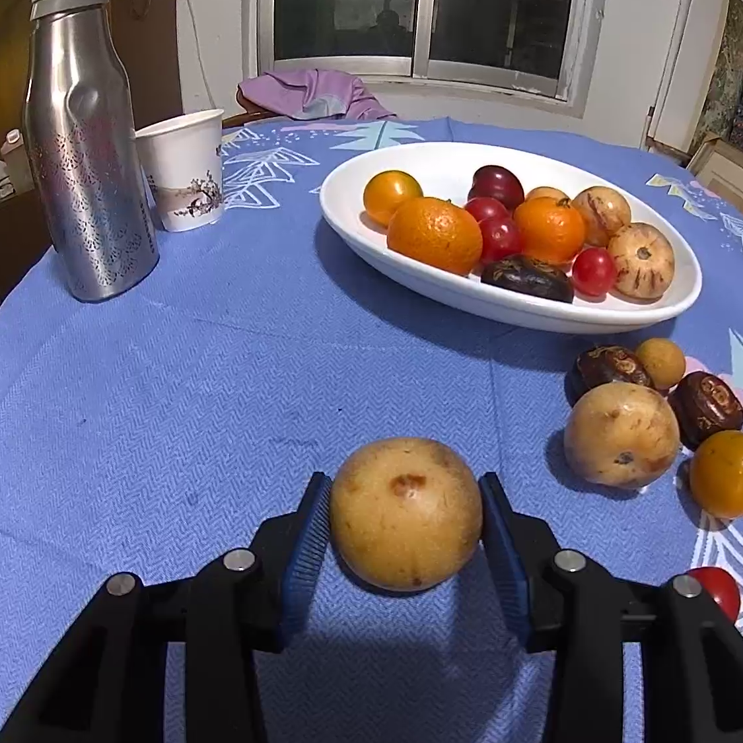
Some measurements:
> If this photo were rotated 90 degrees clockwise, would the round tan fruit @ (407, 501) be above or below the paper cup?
below
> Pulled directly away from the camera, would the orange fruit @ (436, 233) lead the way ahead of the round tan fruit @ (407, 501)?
yes
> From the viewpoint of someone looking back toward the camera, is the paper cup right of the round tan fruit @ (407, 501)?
yes
